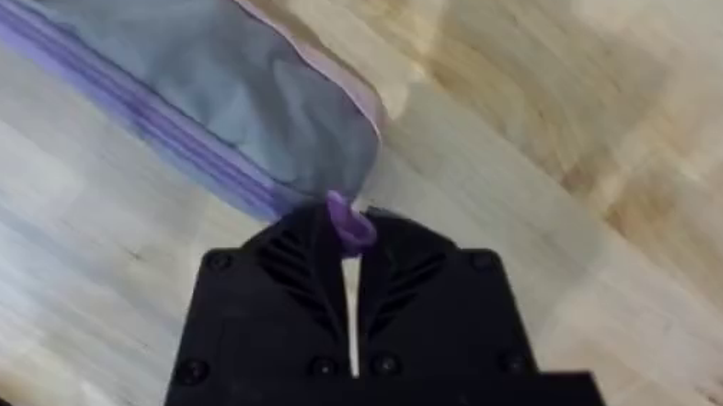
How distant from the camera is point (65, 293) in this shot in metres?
0.361

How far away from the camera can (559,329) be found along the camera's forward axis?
1.099 ft

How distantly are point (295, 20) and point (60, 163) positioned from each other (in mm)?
173

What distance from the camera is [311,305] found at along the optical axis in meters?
0.154

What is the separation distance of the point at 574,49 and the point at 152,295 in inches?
11.79

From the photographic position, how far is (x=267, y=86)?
201 mm

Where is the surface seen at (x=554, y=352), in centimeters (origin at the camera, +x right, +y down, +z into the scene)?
(12.4, 9.6, 34.3)

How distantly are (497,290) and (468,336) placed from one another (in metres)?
0.021

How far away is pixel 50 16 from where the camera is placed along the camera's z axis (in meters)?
0.189

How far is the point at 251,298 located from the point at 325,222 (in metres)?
0.043

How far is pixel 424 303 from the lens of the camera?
0.501 feet

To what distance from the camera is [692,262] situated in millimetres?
306

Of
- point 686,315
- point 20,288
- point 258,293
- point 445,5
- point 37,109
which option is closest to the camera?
point 258,293

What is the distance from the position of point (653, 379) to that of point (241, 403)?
322 mm

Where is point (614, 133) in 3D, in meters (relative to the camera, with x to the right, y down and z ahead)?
(0.133, -0.037, 0.278)

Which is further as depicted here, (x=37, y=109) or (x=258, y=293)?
(x=37, y=109)

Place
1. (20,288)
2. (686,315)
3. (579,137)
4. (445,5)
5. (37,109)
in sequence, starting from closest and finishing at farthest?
1. (445,5)
2. (579,137)
3. (37,109)
4. (686,315)
5. (20,288)

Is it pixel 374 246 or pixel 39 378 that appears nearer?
pixel 374 246

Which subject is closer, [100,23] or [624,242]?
[100,23]

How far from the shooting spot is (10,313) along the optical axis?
1.227ft

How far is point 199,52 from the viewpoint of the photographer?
20.7 centimetres

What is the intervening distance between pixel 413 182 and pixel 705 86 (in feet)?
0.504

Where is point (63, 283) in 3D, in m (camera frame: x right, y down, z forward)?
(-0.205, 0.056, 0.357)
